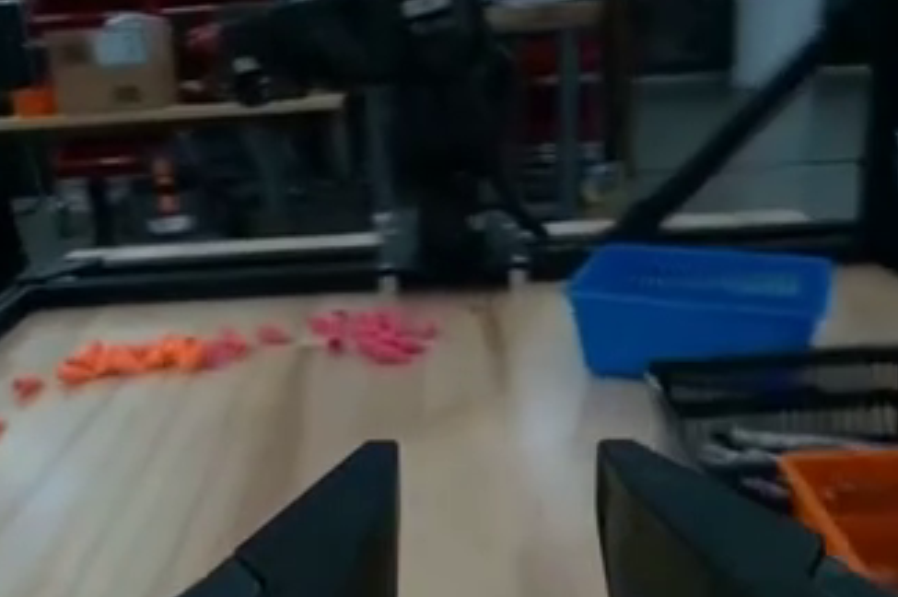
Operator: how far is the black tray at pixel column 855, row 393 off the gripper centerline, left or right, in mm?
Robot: 206 mm to the right.
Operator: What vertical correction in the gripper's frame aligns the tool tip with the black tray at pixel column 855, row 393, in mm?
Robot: 132 mm down.
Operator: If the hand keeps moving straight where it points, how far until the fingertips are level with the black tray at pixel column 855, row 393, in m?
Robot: Roughly 0.327 m.
